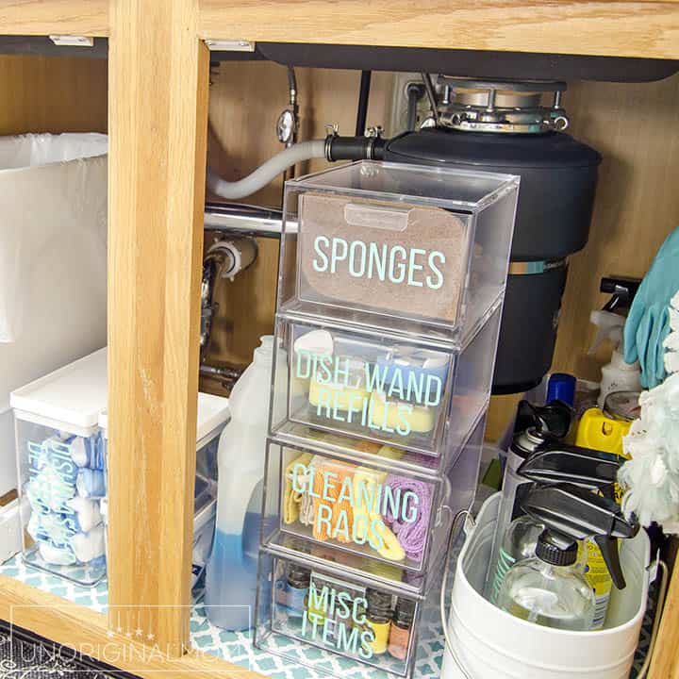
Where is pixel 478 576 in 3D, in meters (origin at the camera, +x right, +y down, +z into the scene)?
(0.16, 0.28, 0.97)

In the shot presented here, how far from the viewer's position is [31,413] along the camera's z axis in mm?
1045

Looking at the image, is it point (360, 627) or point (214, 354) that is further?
point (214, 354)

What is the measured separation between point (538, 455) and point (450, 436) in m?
0.12

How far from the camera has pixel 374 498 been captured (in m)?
0.87

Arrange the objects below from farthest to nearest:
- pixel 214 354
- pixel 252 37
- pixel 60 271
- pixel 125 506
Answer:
pixel 214 354, pixel 60 271, pixel 125 506, pixel 252 37

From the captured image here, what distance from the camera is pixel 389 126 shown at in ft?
4.29

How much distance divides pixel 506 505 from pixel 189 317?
1.60ft

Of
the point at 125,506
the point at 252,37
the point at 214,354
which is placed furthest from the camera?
the point at 214,354

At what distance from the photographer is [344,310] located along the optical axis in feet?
2.78

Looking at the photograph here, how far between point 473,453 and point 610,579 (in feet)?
0.73

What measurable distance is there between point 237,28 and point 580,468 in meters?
0.56

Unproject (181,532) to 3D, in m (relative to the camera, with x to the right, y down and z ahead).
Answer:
(-0.17, 0.21, 0.89)

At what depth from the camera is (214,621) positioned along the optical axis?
3.29 feet

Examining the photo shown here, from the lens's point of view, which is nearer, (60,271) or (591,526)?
(591,526)

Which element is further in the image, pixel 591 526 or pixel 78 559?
pixel 78 559

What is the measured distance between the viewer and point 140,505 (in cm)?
90

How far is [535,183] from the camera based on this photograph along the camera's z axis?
923 millimetres

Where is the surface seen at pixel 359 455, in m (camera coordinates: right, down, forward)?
(0.02, 0.12, 0.86)

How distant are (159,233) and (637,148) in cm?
74

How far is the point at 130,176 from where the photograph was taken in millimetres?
798

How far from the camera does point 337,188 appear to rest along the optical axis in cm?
81

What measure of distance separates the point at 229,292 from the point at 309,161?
29 cm
